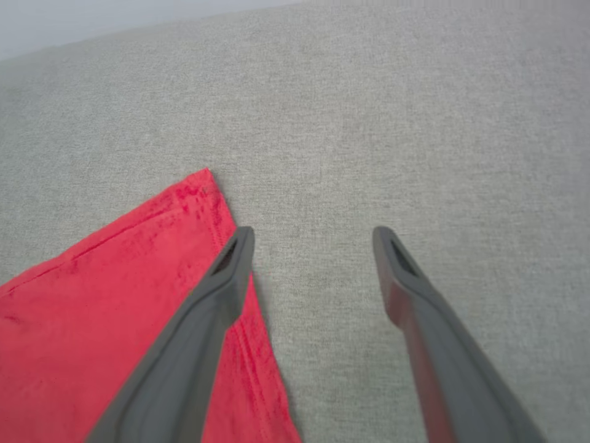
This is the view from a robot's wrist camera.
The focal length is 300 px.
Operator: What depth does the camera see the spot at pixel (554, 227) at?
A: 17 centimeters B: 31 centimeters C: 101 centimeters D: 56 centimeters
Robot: A
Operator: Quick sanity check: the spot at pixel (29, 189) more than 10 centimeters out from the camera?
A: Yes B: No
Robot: A
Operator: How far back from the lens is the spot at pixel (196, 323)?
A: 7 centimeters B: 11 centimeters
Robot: A
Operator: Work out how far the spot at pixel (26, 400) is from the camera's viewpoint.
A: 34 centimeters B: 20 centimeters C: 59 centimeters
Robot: B
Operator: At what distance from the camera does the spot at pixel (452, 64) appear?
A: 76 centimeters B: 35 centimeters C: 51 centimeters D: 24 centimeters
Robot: D
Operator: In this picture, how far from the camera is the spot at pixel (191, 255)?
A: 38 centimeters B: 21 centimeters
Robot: B
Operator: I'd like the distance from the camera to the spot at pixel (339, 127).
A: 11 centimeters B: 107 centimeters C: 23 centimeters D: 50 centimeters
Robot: C
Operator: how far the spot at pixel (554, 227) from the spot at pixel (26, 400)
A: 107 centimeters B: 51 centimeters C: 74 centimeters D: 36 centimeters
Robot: D
